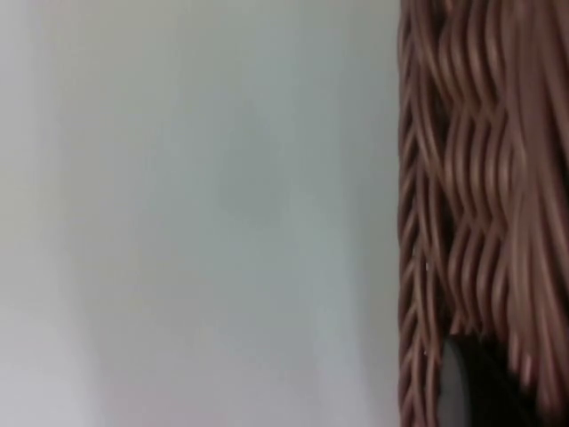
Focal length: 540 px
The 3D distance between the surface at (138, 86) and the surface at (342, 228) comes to 12 centimetres.
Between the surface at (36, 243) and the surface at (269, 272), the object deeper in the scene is the surface at (269, 272).
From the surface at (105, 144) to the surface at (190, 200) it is 4 centimetres.
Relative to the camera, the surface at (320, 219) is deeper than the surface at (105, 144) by 4 centimetres.
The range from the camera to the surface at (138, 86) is 24 centimetres.
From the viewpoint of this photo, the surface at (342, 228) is 27 centimetres away.
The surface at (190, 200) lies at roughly 25 centimetres from the camera.
